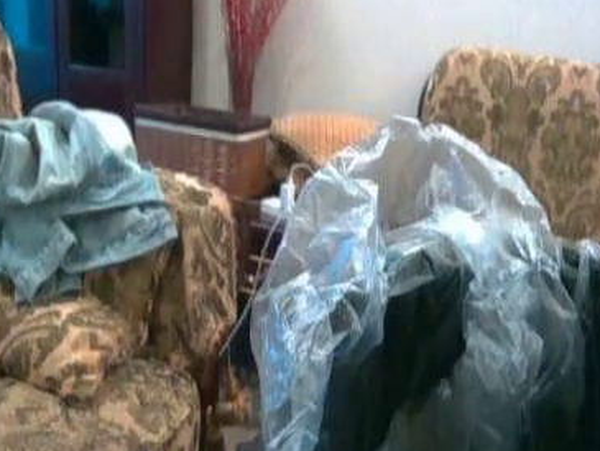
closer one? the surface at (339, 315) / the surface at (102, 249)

The surface at (339, 315).

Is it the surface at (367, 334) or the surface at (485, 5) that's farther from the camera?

The surface at (485, 5).

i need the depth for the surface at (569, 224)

72.0 inches.

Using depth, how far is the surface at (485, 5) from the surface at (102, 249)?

69.3 inches.

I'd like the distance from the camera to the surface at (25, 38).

94.6 inches.

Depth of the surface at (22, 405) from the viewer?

33.1 inches.

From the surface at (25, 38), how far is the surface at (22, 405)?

77.3 inches.

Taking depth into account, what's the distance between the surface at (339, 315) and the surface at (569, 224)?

72.9 inches.

